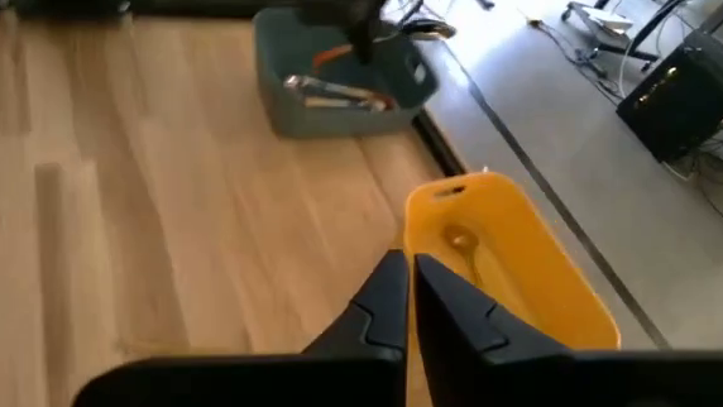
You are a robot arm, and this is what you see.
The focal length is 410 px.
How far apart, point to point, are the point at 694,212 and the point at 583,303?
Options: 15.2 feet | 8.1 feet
8.1 feet
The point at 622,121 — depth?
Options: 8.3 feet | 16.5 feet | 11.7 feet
8.3 feet
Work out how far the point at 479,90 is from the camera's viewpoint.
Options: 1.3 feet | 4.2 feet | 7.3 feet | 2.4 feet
7.3 feet
